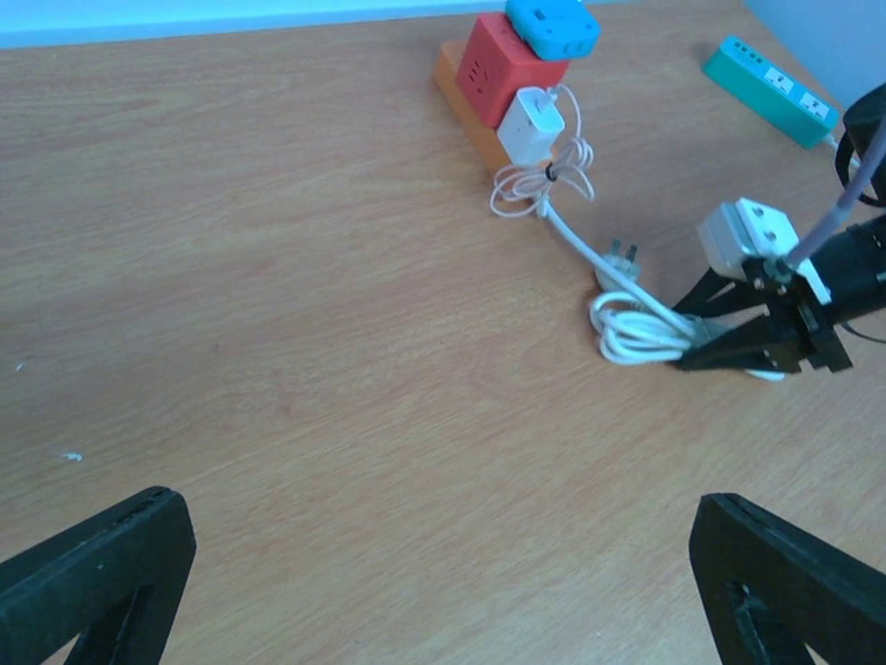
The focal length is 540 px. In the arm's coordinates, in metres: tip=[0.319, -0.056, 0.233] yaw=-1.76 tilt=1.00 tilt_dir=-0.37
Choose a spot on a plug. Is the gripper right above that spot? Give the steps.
Plug: pixel (533, 123)
Where the gripper would land: (323, 596)
Gap right in the picture ≈ 0.108 m
Gap up in the picture ≈ 0.314 m
Picture right, in the arm's axes = (cos(yaw), sin(yaw)) = (cos(-1.76), sin(-1.76)) = (-0.188, -0.982)
Picture up, in the arm's axes = (-sin(yaw), cos(yaw)) = (0.982, -0.188)
Move = gap right × picture right + gap up × picture up = 0.108 × (-0.188, -0.982) + 0.314 × (0.982, -0.188) = (0.288, -0.165) m
Goal = tip + move = (0.319, -0.056) + (0.288, -0.165) = (0.607, -0.221) m
Distance to move = √(0.288² + (-0.165)²) = 0.332 m
Lined up (within 0.02 m)? 0.332 ≥ 0.02, so no
